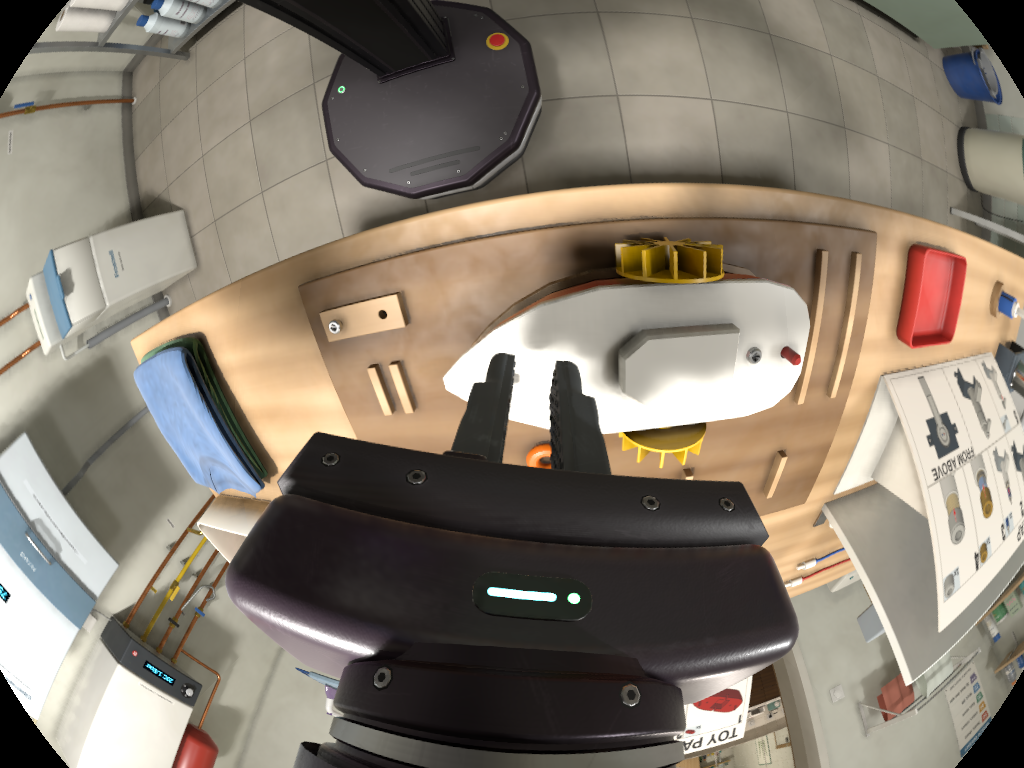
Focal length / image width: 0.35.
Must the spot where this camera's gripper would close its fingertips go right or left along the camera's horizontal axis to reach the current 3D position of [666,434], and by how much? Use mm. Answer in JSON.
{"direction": "right", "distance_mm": 93}

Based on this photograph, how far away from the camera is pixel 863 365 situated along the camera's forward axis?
244mm

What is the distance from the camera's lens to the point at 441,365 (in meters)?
0.265

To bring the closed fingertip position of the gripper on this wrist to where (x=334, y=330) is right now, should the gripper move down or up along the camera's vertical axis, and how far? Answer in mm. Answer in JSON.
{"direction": "up", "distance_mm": 36}

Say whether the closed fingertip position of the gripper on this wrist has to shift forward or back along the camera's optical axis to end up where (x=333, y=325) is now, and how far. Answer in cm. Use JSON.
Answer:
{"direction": "forward", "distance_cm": 7.5}

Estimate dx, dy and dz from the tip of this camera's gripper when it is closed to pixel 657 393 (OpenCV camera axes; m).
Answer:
(0.074, 0.009, 0.028)

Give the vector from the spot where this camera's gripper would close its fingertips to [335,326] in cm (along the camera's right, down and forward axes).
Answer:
(-14.2, -3.9, 7.7)

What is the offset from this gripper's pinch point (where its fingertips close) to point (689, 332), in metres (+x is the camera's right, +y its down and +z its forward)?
(0.087, -0.024, 0.011)

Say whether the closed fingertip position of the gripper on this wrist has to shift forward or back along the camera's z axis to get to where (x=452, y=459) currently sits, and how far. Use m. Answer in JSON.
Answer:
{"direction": "back", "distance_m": 0.087}

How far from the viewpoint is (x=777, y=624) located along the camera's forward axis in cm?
4.1

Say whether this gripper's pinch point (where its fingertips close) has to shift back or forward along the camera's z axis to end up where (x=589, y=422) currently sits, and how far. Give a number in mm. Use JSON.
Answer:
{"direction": "back", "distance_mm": 47}

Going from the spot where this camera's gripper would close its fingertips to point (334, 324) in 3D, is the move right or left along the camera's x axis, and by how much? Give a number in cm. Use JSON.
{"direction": "left", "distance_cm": 14.1}

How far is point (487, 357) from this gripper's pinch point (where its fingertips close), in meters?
0.047

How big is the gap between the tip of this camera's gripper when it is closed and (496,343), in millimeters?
43

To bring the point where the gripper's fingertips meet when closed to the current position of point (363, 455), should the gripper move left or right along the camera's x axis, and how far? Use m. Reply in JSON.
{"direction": "left", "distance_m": 0.043}

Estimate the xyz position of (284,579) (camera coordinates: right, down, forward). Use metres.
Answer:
(-0.037, 0.032, 0.043)

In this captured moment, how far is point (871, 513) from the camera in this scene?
29.1 cm
